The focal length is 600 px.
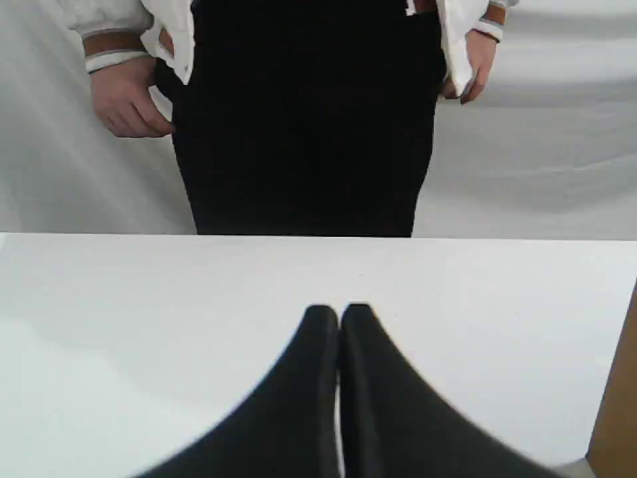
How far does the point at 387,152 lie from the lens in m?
0.76

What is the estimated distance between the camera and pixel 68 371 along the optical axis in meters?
0.48

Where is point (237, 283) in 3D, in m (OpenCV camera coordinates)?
(-0.081, 0.045, 0.609)

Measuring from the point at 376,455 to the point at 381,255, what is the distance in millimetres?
600

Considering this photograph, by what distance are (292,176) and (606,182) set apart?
0.82 metres

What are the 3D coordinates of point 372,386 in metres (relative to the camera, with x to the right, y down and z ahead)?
(0.008, 0.020, 0.085)

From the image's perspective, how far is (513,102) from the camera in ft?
3.82

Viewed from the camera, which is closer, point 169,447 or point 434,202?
point 169,447

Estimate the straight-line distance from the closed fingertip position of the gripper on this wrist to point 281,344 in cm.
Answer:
39.8

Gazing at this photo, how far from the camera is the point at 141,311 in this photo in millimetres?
563

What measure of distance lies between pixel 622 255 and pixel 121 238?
567mm

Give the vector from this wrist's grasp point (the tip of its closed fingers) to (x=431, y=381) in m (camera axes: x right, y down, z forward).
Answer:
(0.082, 0.087, 0.344)

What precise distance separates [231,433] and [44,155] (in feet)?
3.82

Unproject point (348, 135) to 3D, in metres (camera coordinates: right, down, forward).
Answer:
(0.037, -0.129, 0.734)

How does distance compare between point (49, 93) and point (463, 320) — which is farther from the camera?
point (49, 93)

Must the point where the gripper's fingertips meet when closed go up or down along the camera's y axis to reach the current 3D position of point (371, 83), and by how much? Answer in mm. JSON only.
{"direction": "up", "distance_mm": 207}

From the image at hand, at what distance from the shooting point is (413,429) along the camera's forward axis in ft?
0.24

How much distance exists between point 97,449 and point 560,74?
105.8cm

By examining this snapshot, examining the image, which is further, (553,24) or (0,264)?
(553,24)

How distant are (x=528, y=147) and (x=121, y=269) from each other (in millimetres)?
887

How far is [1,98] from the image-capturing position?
3.447 ft

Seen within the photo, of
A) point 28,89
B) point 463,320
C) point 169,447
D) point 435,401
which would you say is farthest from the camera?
point 28,89

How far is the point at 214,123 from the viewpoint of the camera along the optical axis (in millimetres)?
723

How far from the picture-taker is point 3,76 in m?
1.03

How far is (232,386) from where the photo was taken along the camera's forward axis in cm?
46.5

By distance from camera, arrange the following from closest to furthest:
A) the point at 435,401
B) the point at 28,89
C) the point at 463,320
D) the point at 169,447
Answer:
the point at 435,401
the point at 169,447
the point at 463,320
the point at 28,89

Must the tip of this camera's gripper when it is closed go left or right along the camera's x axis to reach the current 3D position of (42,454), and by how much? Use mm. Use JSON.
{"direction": "left", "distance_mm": 184}
